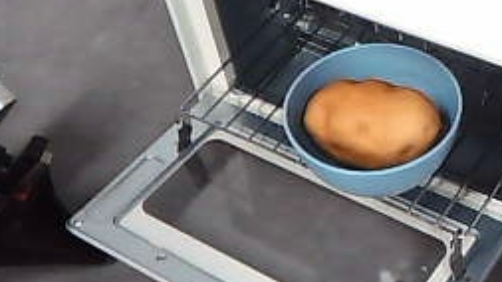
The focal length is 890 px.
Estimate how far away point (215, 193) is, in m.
0.731
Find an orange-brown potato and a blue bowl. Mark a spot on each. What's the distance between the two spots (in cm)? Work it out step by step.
Orange-brown potato: at (374, 126), depth: about 58.8 cm
Blue bowl: at (403, 66), depth: about 61.2 cm
Offset in the image plane: about 4.6 cm
Depth offset = 61.2 - 58.8 = 2.4 cm
Straight-line distance = sqrt(offset in the image plane^2 + depth offset^2) = sqrt(4.6^2 + 2.4^2) = 5.2 cm
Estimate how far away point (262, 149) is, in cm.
72.6
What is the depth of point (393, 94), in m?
0.602
